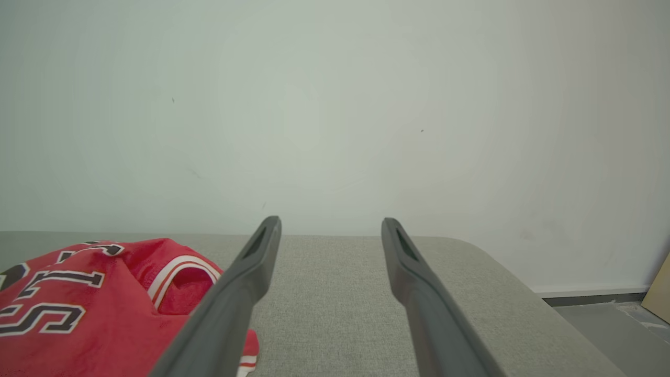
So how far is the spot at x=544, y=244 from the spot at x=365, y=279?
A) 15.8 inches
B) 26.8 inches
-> B) 26.8 inches
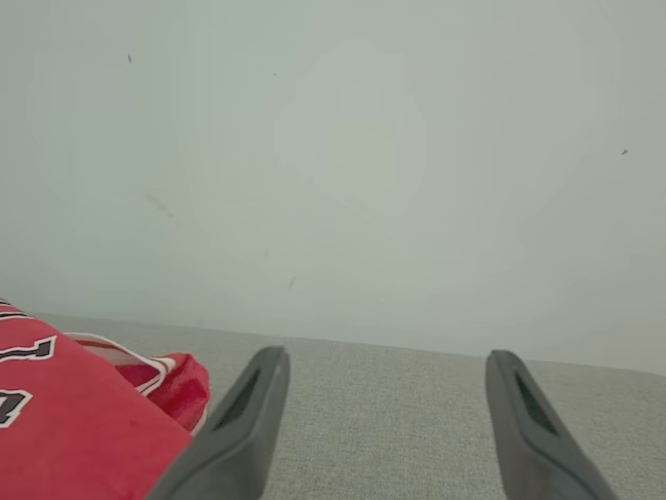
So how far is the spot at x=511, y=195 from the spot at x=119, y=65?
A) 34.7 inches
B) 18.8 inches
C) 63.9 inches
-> B) 18.8 inches
